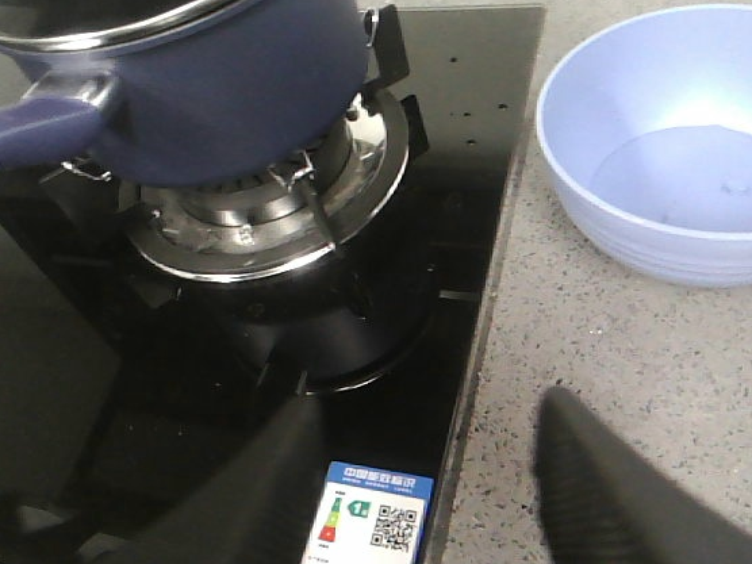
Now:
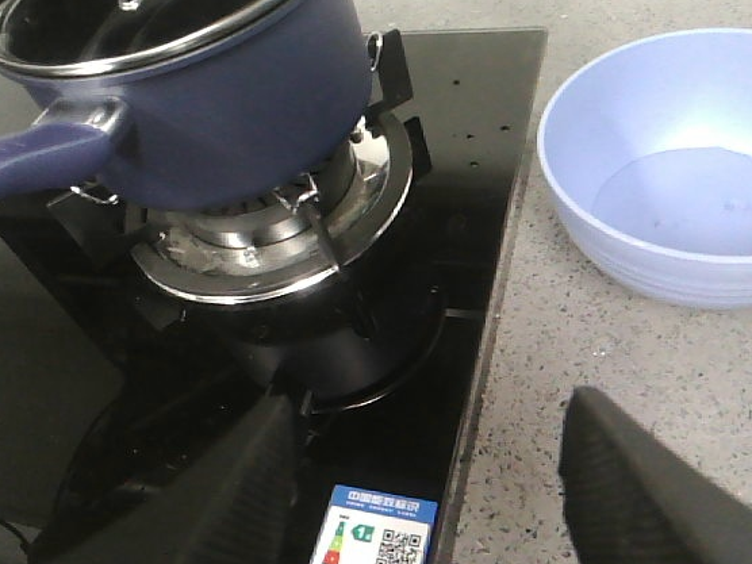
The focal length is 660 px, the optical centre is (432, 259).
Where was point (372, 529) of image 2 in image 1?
[368, 505]
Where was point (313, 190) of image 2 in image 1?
[308, 167]
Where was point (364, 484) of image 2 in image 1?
[360, 461]
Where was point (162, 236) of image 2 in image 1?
[157, 213]
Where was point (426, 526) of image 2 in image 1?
[422, 502]
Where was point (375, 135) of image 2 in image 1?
[371, 113]
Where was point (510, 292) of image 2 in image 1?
[507, 271]
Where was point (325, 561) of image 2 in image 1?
[321, 537]
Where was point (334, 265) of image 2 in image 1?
[330, 244]
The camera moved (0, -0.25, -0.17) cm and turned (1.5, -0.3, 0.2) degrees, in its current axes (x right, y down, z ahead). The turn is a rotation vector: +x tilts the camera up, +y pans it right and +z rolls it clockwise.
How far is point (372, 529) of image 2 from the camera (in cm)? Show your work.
Match in image 1: (368, 505)
Lens distortion: small
Corrected for the turn = (368, 505) rotated by (-1.5, 0.3, -0.2) degrees = (372, 525)
Disparity in y = 525 - 529 = -4 px, too small to triangulate
Depth by eye: about 27.0 cm
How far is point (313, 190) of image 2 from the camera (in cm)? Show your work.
Match in image 1: (308, 167)
Lens distortion: small
Corrected for the turn = (308, 167) rotated by (-1.5, 0.3, -0.2) degrees = (312, 185)
Disparity in y = 185 - 190 = -5 px, too small to triangulate
Depth by eye: about 31.9 cm
